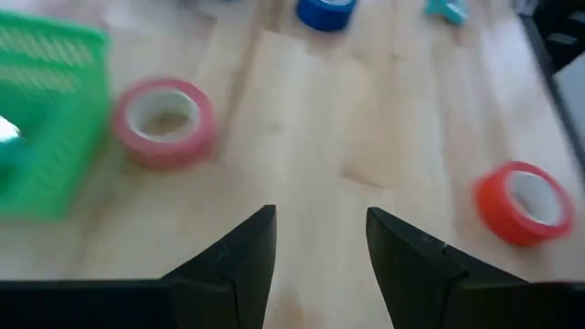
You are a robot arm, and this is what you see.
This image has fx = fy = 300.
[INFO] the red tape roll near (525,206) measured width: 6.4 centimetres
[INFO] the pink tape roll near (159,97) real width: 6.0 centimetres
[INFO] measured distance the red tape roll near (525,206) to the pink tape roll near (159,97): 28.5 centimetres
